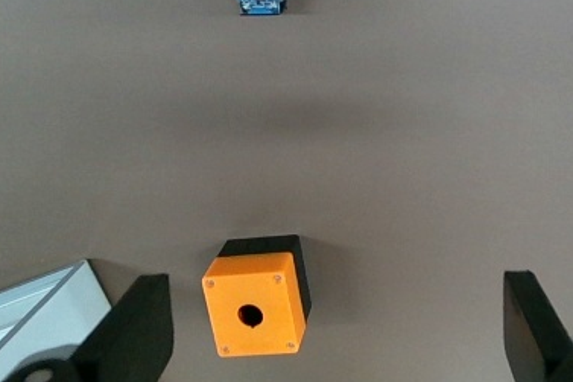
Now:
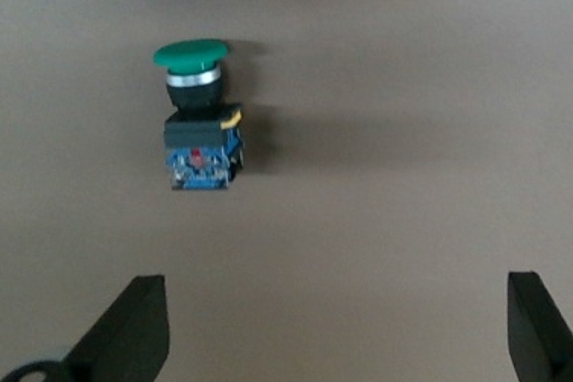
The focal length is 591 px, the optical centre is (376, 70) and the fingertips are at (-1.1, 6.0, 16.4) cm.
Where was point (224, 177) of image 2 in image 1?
[277, 7]
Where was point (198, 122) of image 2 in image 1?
out of view
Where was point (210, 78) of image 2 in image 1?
out of view
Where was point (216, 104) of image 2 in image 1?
out of view
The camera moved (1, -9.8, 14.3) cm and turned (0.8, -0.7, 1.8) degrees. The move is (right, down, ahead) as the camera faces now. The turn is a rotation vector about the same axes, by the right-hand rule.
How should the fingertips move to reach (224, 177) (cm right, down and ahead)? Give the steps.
In image 1: (277, 7)
Lens distortion: small
Corrected for the turn = (277, 7) rotated by (-0.8, 0.7, -1.8) degrees = (283, 18)
Disparity in y = 18 - 177 = -159 px
Pixels from centre = 18 - 70 = -52 px
Depth = (focal length × move down - pixels from centre × move ahead) / disparity = (591 × (-9.8) - (-52) × 14.3) / (-159) = (-5791.8 - (-743.6)) / (-159) = -5048.2 / (-159) = 31.7 cm
Right of the camera = (x - centre x) × depth / focal length = (224 - 376) × 31.7 / 591 = -8.2 cm
Down from the camera = (y - centre y) × depth / focal length = (177 - 70) × 31.7 / 591 = 5.7 cm
Offset = (right, down, depth) - fingertips = (-8.2, 5.7, 31.7) - (-1.1, 6.0, 16.4) = (-7.1, -0.3, 15.3) cm
Between the fingers? no
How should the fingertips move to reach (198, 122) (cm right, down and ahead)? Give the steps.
In image 1: out of view, so can't triangulate
Depth by eye ≈ 31.4 cm
Right of the camera = (x - centre x) × depth / focal length = (198 - 376) × 31.4 / 591 = -9.5 cm
Down from the camera = (y - centre y) × depth / focal length = (122 - 70) × 31.4 / 591 = 2.8 cm
Offset = (right, down, depth) - fingertips = (-9.5, 2.8, 31.4) - (-1.1, 6.0, 16.4) = (-8.4, -3.2, 15.0) cm
Between the fingers? no
